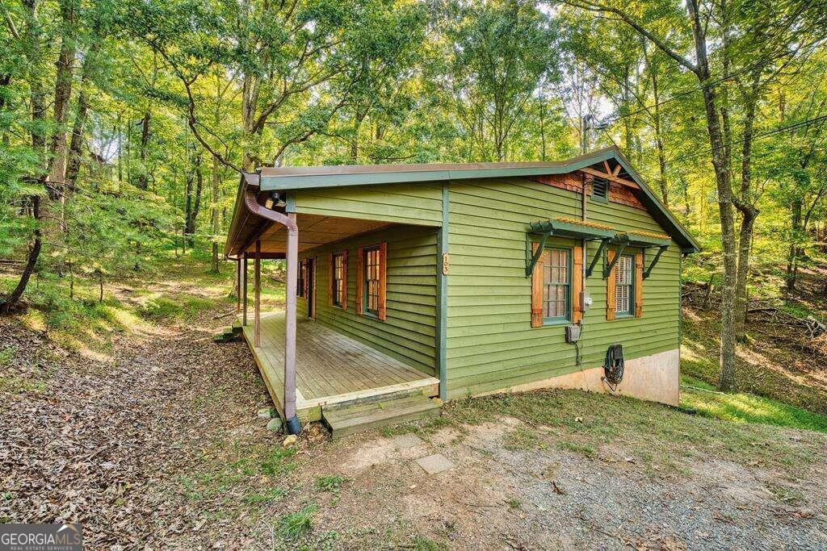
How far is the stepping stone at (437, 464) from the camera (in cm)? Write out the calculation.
Opposite edges: (416, 461), (453, 466)
Actual span ≈ 35.1 cm
Span in the image = √((453 − 416)² + (466 − 461)²) = 37 px
Focal length ≈ 340 px
Distance from the camera = focal length × actual span ÷ span in the image = 340 × 35.1 ÷ 37 = 322.5 cm
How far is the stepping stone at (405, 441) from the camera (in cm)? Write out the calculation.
Opposite edges: (393, 443), (421, 439)
Actual span ≈ 30.1 cm
Span in the image = √((421 − 393)² + (443 − 439)²) = 28 px
Distance from the camera = focal length × actual span ÷ span in the image = 340 × 30.1 ÷ 28 = 365.5 cm
